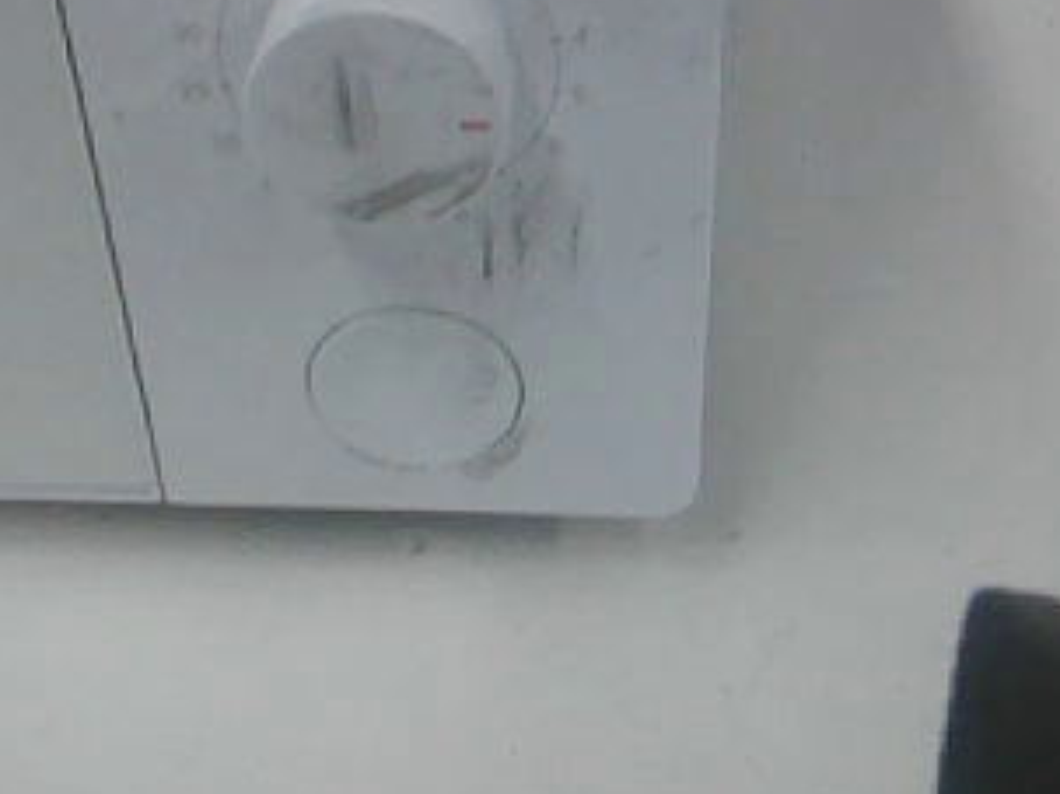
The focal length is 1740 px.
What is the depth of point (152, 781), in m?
0.29
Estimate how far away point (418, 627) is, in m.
0.31
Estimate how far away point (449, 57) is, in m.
0.23
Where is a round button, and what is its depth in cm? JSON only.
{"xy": [418, 390], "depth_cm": 28.8}
